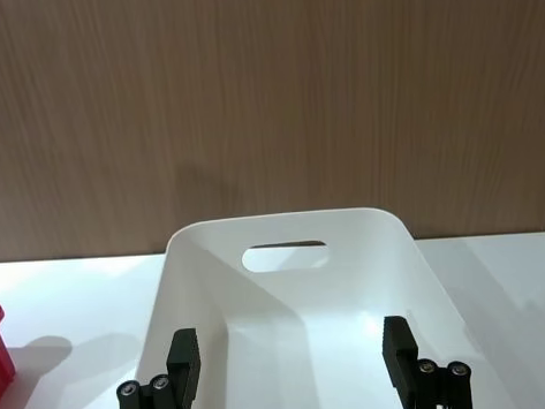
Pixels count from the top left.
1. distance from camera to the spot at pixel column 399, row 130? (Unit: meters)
0.488m.
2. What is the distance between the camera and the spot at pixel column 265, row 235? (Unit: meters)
0.405m.
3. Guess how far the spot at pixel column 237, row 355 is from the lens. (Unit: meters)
0.416m.
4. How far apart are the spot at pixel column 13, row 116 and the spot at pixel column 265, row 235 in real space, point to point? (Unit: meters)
0.302m.
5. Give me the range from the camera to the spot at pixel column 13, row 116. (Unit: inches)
18.8in.
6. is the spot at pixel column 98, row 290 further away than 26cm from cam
Yes.
